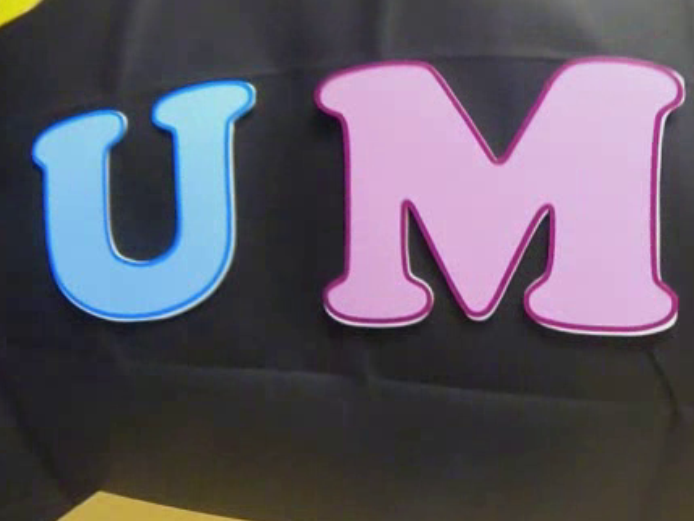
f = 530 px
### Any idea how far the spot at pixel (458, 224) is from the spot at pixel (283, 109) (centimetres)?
24.8 cm

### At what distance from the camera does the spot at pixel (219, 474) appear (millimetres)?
660 mm

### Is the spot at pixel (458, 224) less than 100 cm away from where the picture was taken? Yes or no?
Yes

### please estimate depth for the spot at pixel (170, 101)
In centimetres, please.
60.7 cm

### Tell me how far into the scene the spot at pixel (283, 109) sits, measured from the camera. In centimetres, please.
56.9 cm

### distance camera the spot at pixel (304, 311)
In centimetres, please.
57.7 cm

